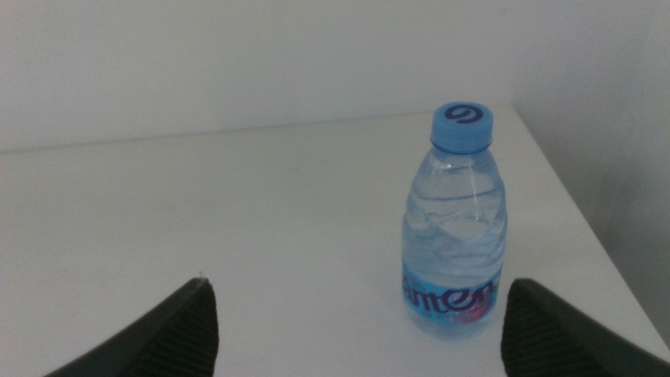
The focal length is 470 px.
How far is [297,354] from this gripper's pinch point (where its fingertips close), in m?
0.239

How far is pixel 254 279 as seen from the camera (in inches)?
15.61

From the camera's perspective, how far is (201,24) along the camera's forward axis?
526 millimetres

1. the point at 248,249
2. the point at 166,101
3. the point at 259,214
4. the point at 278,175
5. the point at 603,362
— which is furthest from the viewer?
the point at 166,101

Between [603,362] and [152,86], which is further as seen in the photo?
[152,86]

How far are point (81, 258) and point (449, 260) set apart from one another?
33.1 cm

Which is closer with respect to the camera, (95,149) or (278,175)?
(278,175)

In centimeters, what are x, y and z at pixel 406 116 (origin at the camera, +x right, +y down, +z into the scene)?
(8.9, -8.8, 58.9)

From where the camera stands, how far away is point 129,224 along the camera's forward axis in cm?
46.3

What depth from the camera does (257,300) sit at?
38.0 centimetres

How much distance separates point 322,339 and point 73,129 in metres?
0.458

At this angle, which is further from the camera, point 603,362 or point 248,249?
point 248,249

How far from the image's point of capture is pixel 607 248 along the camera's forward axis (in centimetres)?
68.5

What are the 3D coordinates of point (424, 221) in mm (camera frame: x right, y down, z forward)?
(54, 20, 283)

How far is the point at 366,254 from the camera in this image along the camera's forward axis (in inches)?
16.15

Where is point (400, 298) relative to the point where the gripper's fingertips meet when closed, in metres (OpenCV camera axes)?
(0.045, 0.055, 0.253)

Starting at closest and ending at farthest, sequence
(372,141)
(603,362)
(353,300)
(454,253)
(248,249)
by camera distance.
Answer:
(603,362) → (454,253) → (353,300) → (248,249) → (372,141)

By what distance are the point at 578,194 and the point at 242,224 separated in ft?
1.676

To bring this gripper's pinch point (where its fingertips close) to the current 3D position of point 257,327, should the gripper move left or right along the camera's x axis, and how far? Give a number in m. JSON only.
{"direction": "left", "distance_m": 0.065}

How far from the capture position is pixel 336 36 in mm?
538

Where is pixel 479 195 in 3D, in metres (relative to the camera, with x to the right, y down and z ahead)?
(0.083, 0.004, 0.270)

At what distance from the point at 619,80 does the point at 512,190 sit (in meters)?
0.247

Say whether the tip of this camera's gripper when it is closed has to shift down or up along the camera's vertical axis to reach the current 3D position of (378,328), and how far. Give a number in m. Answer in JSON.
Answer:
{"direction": "down", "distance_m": 0.073}

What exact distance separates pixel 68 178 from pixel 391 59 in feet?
1.276

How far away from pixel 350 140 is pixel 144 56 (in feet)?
0.840

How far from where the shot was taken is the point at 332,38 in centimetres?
53.9

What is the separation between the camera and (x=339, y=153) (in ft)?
1.758
